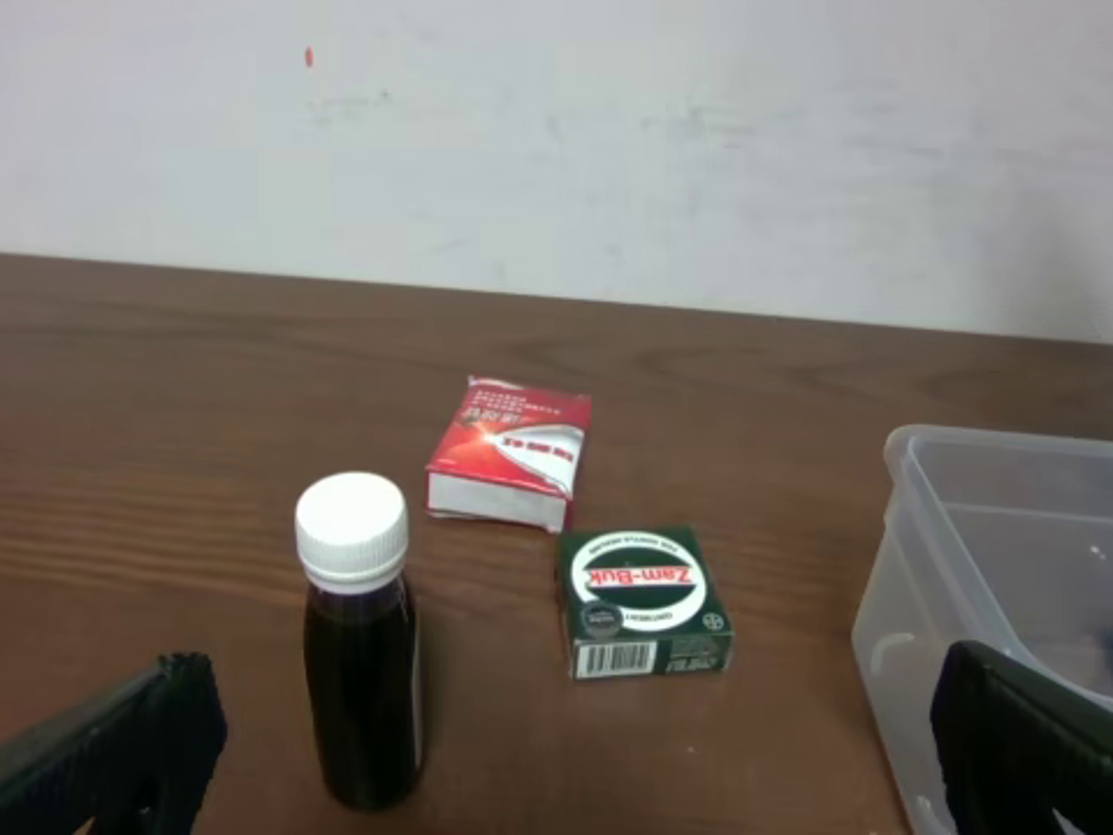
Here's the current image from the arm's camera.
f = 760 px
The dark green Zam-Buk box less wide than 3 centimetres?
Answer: no
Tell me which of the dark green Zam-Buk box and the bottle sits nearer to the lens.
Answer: the bottle
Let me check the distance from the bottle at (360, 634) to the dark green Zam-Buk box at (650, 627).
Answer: about 12.3 centimetres
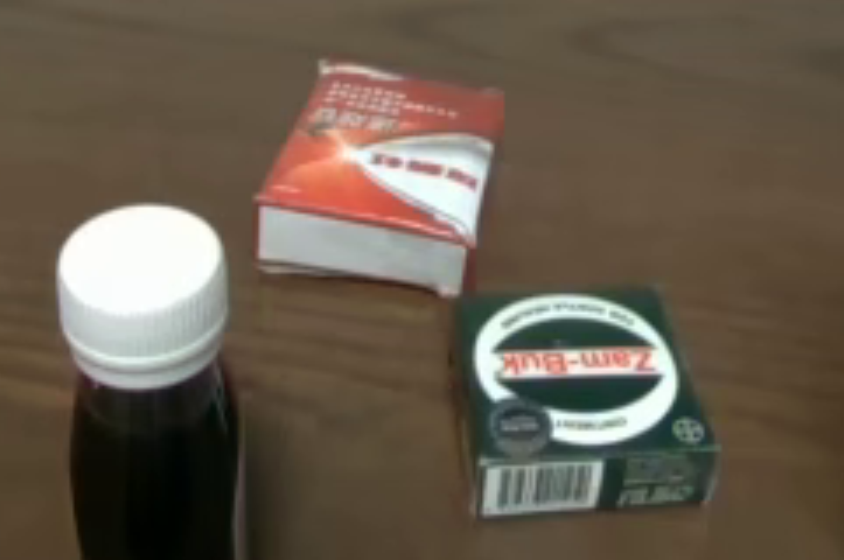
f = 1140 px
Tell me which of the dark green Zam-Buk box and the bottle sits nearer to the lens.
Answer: the bottle
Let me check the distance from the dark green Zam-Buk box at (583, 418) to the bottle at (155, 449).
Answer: about 12.5 centimetres
